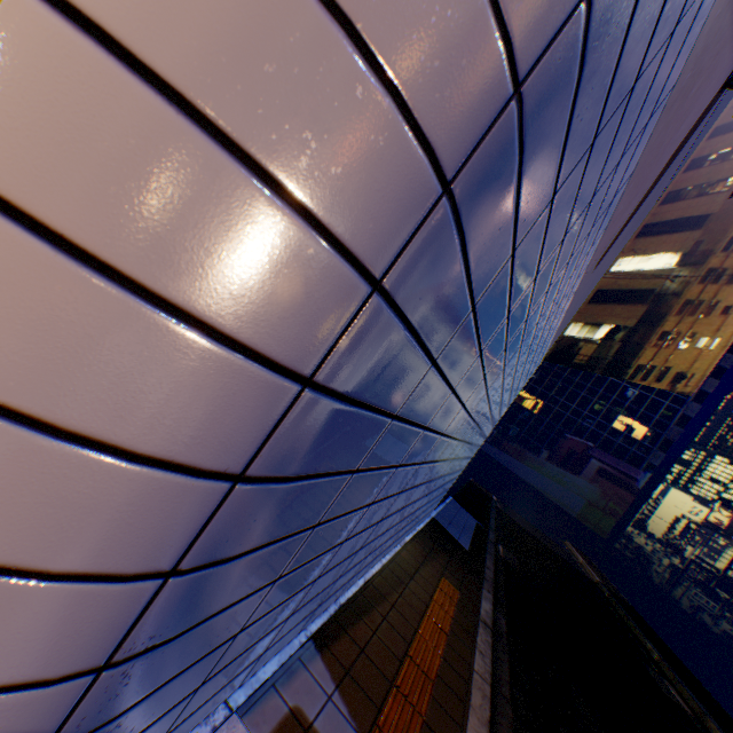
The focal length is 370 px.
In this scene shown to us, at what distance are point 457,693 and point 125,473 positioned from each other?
4.31 m

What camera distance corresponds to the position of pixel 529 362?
5770mm

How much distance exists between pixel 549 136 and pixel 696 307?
28.4 meters

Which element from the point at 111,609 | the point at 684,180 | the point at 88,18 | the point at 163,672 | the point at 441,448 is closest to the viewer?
the point at 88,18

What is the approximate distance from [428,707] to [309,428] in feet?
11.7

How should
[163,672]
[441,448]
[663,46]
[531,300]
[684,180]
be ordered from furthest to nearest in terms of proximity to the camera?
1. [684,180]
2. [441,448]
3. [531,300]
4. [663,46]
5. [163,672]

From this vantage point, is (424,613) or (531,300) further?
(424,613)

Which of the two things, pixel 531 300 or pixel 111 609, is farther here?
pixel 531 300

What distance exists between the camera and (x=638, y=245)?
1136 inches

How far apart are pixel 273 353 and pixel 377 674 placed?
11.6ft

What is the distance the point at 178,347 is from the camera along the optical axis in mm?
657

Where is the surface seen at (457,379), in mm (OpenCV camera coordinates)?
(521, 75, 2096)

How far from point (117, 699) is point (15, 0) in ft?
4.88

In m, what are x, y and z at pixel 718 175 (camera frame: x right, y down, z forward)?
(25.33, -13.72, 26.36)

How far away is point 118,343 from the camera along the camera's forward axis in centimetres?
61

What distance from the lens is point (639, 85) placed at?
1.56 meters

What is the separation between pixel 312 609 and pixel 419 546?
4109 mm

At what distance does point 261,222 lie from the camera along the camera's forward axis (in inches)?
25.6

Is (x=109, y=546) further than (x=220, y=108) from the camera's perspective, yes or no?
Yes

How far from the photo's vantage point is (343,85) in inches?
25.0

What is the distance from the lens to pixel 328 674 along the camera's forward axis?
2775 mm

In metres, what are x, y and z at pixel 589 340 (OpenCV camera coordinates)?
(16.58, -1.92, 27.28)

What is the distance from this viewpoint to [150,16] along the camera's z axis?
53cm
